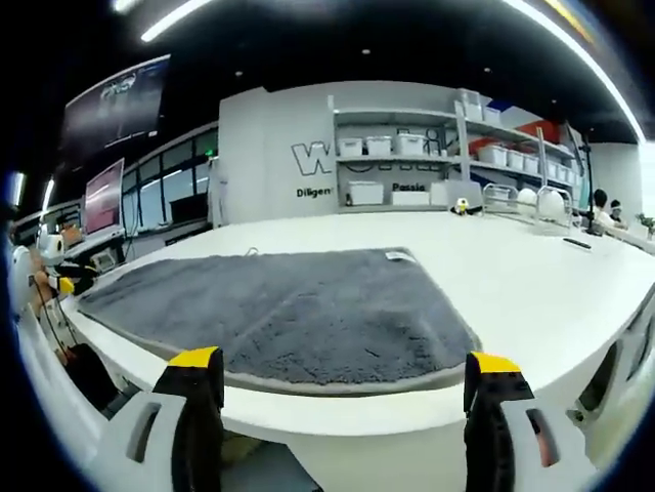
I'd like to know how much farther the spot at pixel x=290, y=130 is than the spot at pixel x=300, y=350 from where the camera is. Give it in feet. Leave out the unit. 7.9
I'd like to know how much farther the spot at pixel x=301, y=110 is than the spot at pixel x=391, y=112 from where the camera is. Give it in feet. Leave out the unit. 1.7
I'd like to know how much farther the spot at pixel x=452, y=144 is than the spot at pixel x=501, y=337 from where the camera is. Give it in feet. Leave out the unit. 7.7
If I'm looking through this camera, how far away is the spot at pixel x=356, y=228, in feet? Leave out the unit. 2.5
